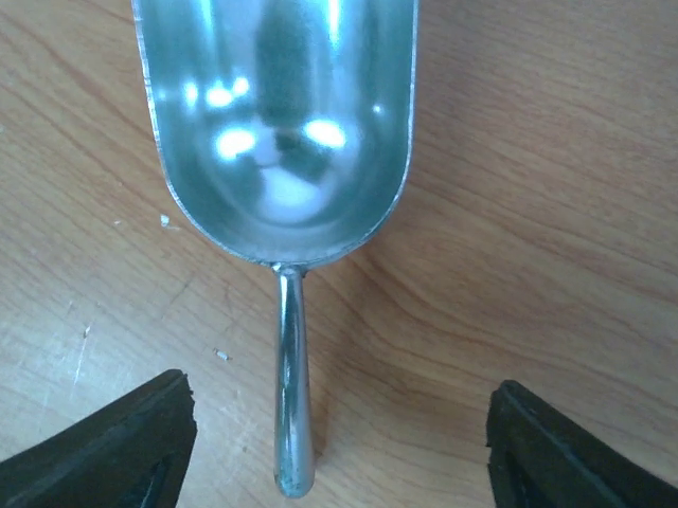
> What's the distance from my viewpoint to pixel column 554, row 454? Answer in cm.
6.2cm
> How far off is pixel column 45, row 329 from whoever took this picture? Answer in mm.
142mm
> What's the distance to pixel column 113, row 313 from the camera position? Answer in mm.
139mm
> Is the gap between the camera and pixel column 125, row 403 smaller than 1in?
no
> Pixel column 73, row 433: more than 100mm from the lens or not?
no
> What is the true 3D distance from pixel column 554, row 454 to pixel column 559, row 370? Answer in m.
0.064m
